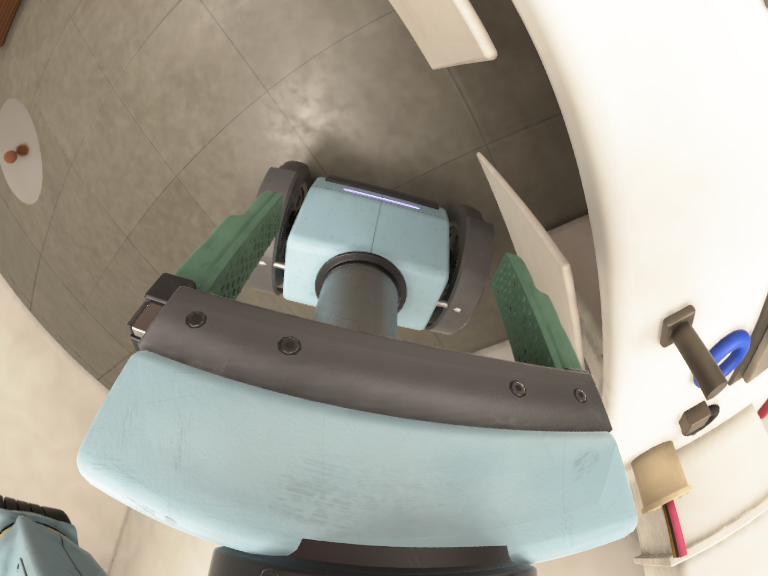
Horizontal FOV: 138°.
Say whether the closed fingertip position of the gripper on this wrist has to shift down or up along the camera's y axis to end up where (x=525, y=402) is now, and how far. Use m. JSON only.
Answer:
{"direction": "down", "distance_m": 0.049}

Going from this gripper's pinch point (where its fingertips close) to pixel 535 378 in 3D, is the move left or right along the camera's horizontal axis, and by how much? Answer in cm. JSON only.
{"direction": "right", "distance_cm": 3.2}

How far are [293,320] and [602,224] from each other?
150mm

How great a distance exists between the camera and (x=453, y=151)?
825 mm

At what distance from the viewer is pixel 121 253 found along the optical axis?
1.095 m

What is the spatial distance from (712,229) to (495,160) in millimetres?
806

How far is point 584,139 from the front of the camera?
0.108 m

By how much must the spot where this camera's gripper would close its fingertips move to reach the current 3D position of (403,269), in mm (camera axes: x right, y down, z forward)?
(34, -14, 491)

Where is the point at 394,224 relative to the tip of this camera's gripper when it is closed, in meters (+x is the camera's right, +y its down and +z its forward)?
(0.018, -0.116, 0.538)

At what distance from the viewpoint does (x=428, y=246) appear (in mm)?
678

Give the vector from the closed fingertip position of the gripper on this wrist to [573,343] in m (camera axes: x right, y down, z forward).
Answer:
(0.217, 0.089, 0.173)

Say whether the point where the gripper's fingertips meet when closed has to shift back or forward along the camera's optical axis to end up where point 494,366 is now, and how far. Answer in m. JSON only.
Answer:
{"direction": "back", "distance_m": 0.082}

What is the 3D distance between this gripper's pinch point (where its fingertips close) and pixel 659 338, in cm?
19.7

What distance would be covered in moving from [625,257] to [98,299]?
210.6 centimetres

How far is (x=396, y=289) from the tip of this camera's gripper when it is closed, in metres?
0.494

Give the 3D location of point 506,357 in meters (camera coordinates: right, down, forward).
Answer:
(0.503, 0.285, 1.219)

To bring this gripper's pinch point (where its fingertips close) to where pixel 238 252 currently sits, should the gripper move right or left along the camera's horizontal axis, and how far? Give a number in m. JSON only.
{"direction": "left", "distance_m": 0.054}

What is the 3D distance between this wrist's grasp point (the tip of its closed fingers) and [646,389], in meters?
0.256

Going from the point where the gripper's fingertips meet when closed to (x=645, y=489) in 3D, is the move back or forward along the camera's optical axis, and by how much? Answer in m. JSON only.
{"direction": "forward", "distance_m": 0.125}

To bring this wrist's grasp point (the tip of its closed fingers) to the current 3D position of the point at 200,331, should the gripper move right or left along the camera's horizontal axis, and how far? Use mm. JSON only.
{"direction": "left", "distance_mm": 41}
